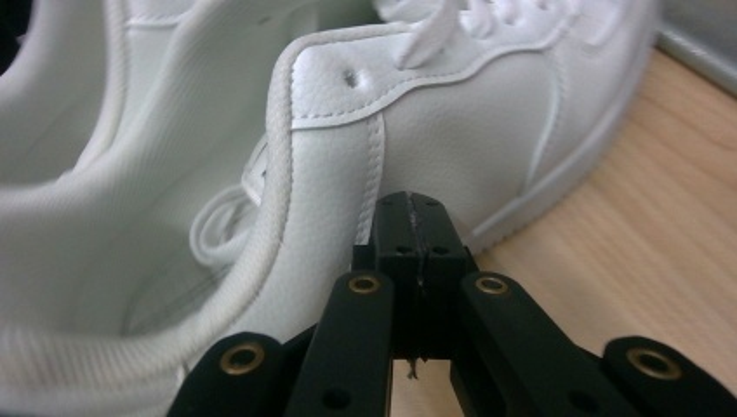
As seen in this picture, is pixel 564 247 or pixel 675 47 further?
pixel 675 47

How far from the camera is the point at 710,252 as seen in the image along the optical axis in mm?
147

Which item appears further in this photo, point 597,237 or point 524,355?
point 597,237

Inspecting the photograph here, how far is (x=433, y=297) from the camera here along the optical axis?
81 millimetres

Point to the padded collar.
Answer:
(278, 131)

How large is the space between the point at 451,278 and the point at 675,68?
7.37 inches

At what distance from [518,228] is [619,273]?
0.042 m

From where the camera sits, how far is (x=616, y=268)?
5.93 inches

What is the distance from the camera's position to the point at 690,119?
0.560ft

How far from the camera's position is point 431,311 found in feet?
0.267

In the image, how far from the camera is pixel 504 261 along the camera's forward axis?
0.522 feet

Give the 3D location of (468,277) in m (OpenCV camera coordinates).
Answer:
(0.021, 0.014, 0.077)

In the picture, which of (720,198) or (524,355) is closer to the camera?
(524,355)

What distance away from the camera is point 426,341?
0.269 feet

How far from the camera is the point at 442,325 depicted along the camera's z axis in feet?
0.268

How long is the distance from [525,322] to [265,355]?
0.044 meters

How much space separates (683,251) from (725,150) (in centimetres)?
5.3

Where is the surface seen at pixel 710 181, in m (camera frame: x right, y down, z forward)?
(0.145, -0.012, 0.158)
